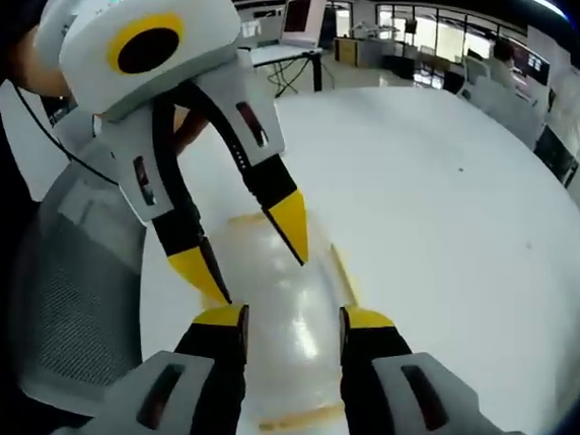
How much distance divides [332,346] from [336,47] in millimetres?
5572

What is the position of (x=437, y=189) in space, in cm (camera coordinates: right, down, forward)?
(25.1, -4.7, 30.1)

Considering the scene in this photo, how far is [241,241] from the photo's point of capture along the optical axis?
10.73 inches

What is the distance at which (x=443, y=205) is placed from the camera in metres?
0.278

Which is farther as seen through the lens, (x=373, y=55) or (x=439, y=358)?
(x=373, y=55)

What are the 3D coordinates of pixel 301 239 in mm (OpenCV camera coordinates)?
(7, 13, 127)

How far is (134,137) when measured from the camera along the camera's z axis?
0.273 feet

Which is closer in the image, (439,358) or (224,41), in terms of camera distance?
(224,41)

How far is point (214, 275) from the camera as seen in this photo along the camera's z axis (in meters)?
0.117

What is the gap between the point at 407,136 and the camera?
413 millimetres

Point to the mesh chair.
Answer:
(68,301)

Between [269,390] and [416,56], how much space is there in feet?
18.003

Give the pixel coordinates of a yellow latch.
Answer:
(301,417)

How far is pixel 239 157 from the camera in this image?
0.109 meters

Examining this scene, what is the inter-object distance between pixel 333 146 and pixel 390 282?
27.8 centimetres

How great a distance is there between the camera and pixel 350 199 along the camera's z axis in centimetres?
30.4

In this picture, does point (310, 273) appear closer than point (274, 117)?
No

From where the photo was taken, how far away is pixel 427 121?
47.1cm
